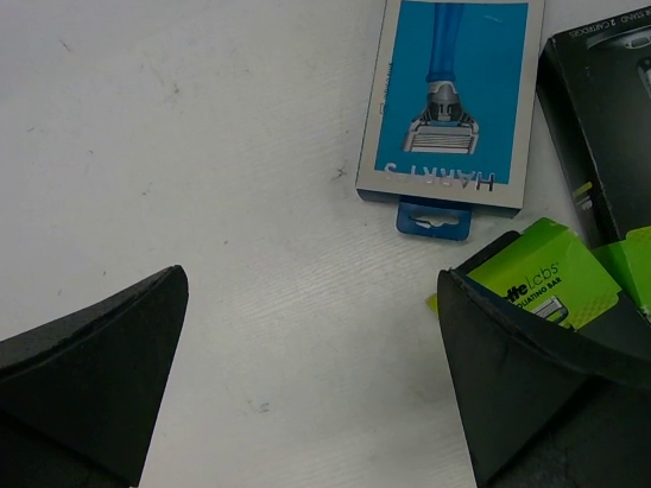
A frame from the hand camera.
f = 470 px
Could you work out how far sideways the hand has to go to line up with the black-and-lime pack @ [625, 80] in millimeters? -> right by 184 mm
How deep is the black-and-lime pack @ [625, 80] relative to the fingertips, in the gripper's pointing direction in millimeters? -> approximately 168 mm
